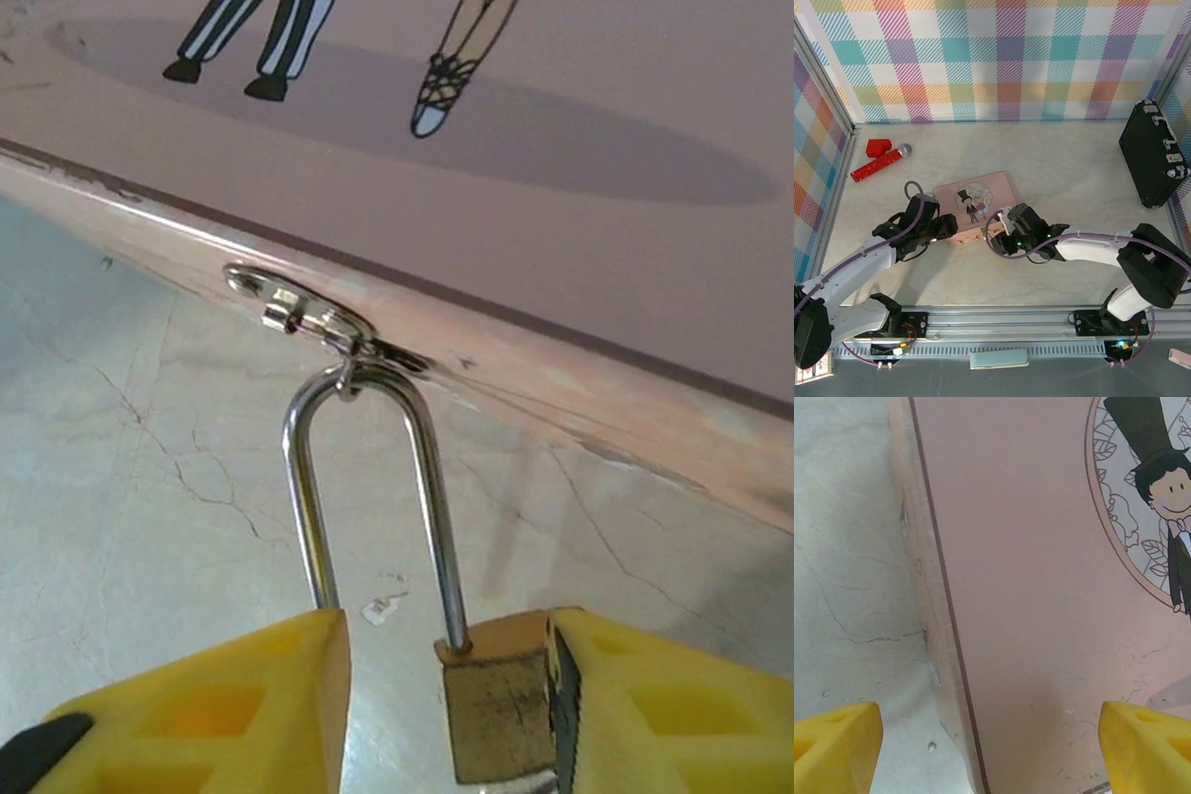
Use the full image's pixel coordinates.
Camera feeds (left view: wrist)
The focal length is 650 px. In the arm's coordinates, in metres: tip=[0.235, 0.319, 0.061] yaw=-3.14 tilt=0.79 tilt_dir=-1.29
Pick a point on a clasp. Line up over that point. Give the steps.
Clasp: pixel (298, 308)
Spot straight below the gripper: (481, 633)
Gap right in the picture ~ -0.012 m
Gap up in the picture ~ 0.043 m
Picture right, in the arm's axes = (cos(yaw), sin(yaw)) = (cos(-3.14), sin(-3.14)) = (-1.000, -0.002)
Picture up, in the arm's axes = (-sin(yaw), cos(yaw)) = (0.002, -1.000)
Move = gap right * picture right + gap up * picture up = -0.012 * (-1.000, -0.002) + 0.043 * (0.002, -1.000) = (0.012, -0.043) m
Target = tip + move = (0.235, 0.319) + (0.012, -0.043) = (0.247, 0.276) m
Length of the move = sqrt(0.012**2 + (-0.043)**2) = 0.045 m
Lined up before moving (within 0.02 m)? 0.045 >= 0.02, so no
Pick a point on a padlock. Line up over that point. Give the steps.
Padlock: pixel (497, 720)
Spot straight below the gripper: (481, 633)
Gap right in the picture ~ 0.002 m
Gap up in the picture ~ -0.014 m
Picture right, in the arm's axes = (cos(yaw), sin(yaw)) = (cos(-3.14), sin(-3.14)) = (-1.000, -0.002)
Picture up, in the arm's axes = (-sin(yaw), cos(yaw)) = (0.002, -1.000)
Move = gap right * picture right + gap up * picture up = 0.002 * (-1.000, -0.002) + (-0.014) * (0.002, -1.000) = (-0.002, 0.014) m
Target = tip + move = (0.235, 0.319) + (-0.002, 0.014) = (0.233, 0.333) m
Length of the move = sqrt((-0.002)**2 + 0.014**2) = 0.014 m
Lined up before moving (within 0.02 m)? 0.014 < 0.02, so yes
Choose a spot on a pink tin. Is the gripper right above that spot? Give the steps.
Pink tin: pixel (609, 99)
Spot straight below the gripper: (481, 633)
Gap right in the picture ~ 0.029 m
Gap up in the picture ~ 0.056 m
Picture right, in the arm's axes = (cos(yaw), sin(yaw)) = (cos(-3.14), sin(-3.14)) = (-1.000, -0.002)
Picture up, in the arm's axes = (-sin(yaw), cos(yaw)) = (0.002, -1.000)
Move = gap right * picture right + gap up * picture up = 0.029 * (-1.000, -0.002) + 0.056 * (0.002, -1.000) = (-0.029, -0.056) m
Target = tip + move = (0.235, 0.319) + (-0.029, -0.056) = (0.206, 0.263) m
Length of the move = sqrt((-0.029)**2 + (-0.056)**2) = 0.063 m
Lined up (within 0.02 m)? 0.063 >= 0.02, so no
